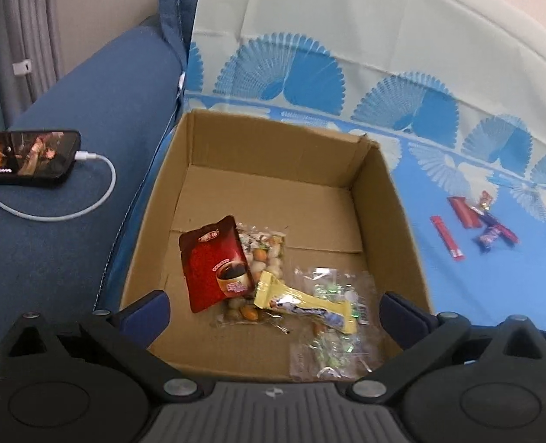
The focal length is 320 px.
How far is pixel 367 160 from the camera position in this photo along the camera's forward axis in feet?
1.545

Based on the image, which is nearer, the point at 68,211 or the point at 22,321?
the point at 22,321

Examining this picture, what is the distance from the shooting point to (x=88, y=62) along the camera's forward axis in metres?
0.425

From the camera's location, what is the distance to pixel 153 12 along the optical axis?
67.9cm

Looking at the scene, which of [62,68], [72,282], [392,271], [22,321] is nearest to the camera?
[22,321]

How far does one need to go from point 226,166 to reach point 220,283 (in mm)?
212

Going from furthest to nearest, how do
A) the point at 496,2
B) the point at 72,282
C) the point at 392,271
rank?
the point at 496,2 > the point at 392,271 > the point at 72,282

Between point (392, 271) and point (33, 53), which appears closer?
point (392, 271)

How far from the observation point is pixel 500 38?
0.515m

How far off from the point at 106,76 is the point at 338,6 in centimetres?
44.6

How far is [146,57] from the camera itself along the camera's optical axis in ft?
1.589

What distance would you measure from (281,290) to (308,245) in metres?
0.133

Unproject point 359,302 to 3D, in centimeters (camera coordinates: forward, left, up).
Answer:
(37.6, -10.6, -10.0)

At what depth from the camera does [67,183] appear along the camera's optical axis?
270mm

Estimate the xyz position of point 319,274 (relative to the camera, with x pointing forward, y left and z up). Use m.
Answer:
(0.398, -0.058, -0.067)

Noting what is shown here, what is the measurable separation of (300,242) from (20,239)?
339mm

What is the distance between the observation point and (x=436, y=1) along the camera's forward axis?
48.9 cm

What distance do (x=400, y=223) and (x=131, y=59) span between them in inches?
19.40

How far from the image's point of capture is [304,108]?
0.656 metres

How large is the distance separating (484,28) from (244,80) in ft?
1.845

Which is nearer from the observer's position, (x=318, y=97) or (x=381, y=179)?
(x=381, y=179)

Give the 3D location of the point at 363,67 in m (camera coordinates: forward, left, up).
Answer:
(0.593, -0.187, 0.319)

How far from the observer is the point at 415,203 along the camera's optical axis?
0.573 meters
